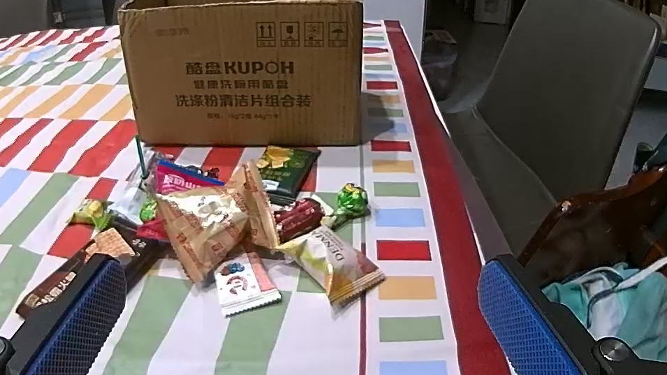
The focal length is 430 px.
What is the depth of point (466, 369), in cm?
21.3
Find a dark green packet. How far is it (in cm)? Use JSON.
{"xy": [286, 169], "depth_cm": 38.6}
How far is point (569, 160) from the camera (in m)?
0.652
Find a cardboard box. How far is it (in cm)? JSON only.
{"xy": [228, 61], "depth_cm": 39.1}
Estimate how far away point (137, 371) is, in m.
0.216
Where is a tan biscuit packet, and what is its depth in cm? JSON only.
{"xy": [340, 269], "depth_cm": 26.6}
